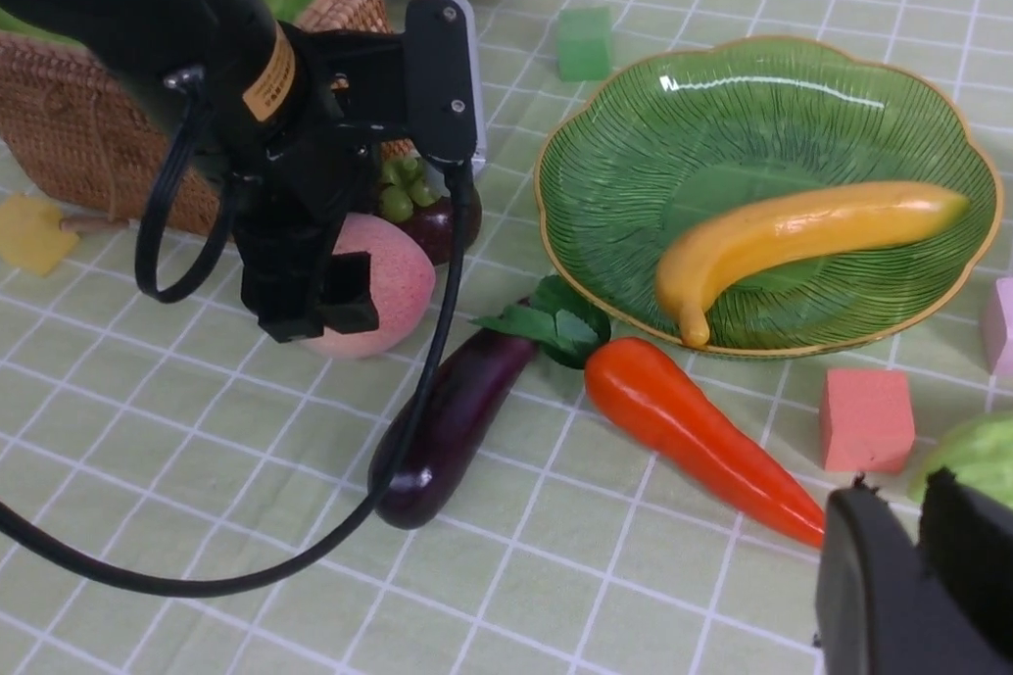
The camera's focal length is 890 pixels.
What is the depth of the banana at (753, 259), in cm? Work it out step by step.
True size: about 15.3 cm
Edges: (658, 306), (914, 182)
Size in the image = sqrt((914 - 658)^2 + (306 - 182)^2) = 284 px
Depth = focal length * true size / size in the image = 890 * 15.3 / 284 = 47.9 cm
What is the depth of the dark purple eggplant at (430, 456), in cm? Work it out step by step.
True size: about 11.2 cm
Edges: (389, 525), (504, 334)
Size in the image = sqrt((504 - 389)^2 + (525 - 334)^2) = 223 px
Depth = focal length * true size / size in the image = 890 * 11.2 / 223 = 44.7 cm
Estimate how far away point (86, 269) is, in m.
0.578
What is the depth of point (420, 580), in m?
0.419
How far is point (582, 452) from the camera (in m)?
0.451
